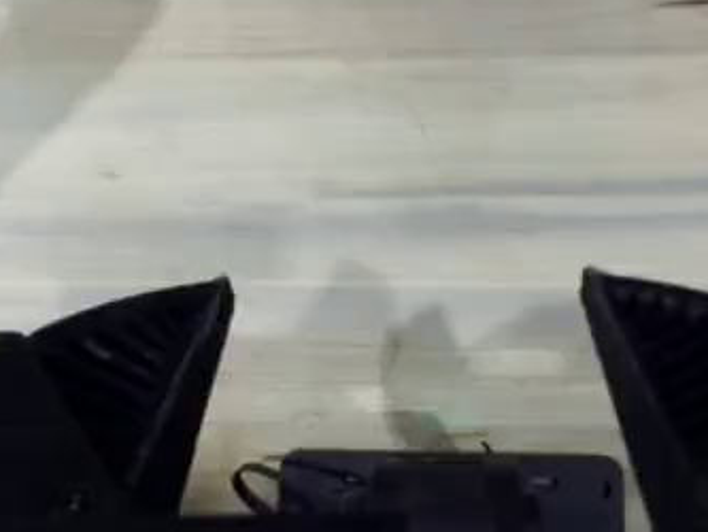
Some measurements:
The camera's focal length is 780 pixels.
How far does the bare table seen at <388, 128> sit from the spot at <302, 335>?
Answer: Roughly 0.139 meters
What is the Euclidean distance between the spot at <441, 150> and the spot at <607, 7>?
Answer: Roughly 0.137 meters
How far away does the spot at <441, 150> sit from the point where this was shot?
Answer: Roughly 0.479 meters
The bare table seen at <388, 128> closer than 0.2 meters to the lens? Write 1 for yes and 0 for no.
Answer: 0
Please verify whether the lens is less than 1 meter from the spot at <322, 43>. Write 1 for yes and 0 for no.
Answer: 1
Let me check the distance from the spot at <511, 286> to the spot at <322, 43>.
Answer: Roughly 0.195 meters
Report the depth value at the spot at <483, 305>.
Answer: Roughly 0.470 meters
